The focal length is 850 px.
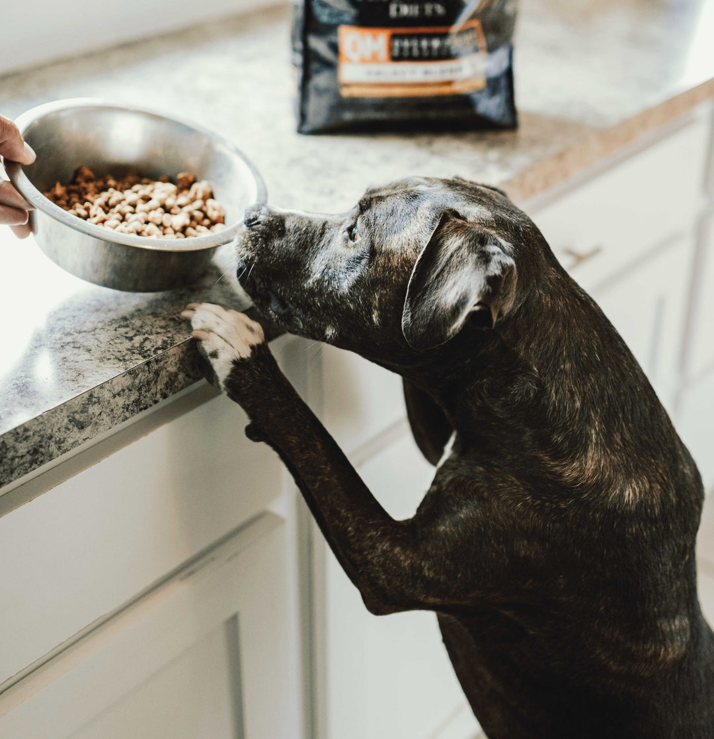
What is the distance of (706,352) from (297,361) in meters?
1.40

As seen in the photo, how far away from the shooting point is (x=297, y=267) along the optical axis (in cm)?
102

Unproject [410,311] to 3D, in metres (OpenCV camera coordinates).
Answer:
(0.06, -0.06, 0.89)

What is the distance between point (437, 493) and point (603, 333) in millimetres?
277

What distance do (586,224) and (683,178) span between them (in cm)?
37

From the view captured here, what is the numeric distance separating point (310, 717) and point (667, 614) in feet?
2.05

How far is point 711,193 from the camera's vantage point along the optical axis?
184 cm

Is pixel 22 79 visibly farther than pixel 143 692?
Yes

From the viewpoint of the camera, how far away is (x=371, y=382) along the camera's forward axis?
3.95 ft

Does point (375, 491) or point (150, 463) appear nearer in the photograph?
point (150, 463)

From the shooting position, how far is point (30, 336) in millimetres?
923

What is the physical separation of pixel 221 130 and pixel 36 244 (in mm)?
519

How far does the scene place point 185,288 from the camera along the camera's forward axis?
1.03m

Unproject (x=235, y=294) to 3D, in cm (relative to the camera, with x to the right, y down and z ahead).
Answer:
(-15, -9, 103)

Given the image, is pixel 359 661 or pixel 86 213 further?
pixel 359 661

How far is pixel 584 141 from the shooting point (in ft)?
4.69

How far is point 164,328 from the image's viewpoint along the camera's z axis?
3.11 ft

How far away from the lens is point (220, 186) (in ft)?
3.61

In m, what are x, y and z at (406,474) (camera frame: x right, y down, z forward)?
(0.08, 0.17, 1.36)

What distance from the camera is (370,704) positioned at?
145 cm

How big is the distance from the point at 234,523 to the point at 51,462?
0.29m
